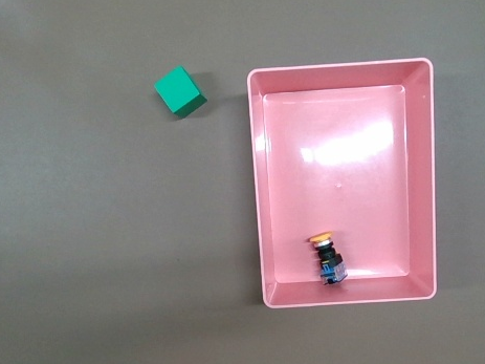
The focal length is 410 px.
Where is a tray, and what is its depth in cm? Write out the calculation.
Position in the image: (344, 66)
Opposite edges: (339, 64), (354, 302)
Apparent span = sqrt((354 - 339)^2 + (302 - 64)^2) = 238 px
Physical span: about 32.4 cm
Distance from the camera = focal length * physical span / apparent span = 410 * 32.4 / 238 = 55.8 cm
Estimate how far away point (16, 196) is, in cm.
65.5
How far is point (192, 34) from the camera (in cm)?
61.2
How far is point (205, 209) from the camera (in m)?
0.651
